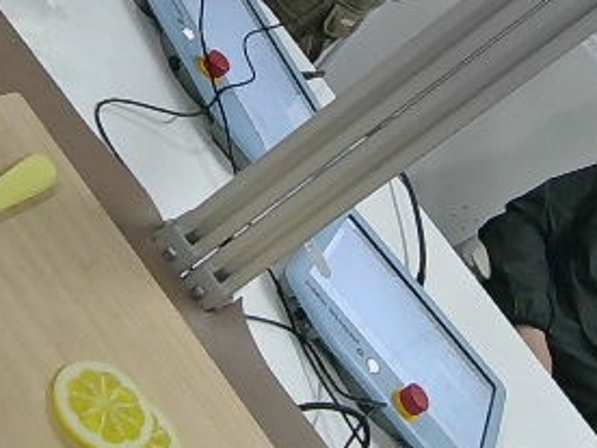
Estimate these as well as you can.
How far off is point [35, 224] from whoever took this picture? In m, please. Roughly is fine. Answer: 0.59
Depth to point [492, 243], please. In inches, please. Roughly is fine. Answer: 72
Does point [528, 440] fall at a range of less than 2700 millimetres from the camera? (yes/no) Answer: Yes.
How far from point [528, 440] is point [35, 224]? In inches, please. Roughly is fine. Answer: 32
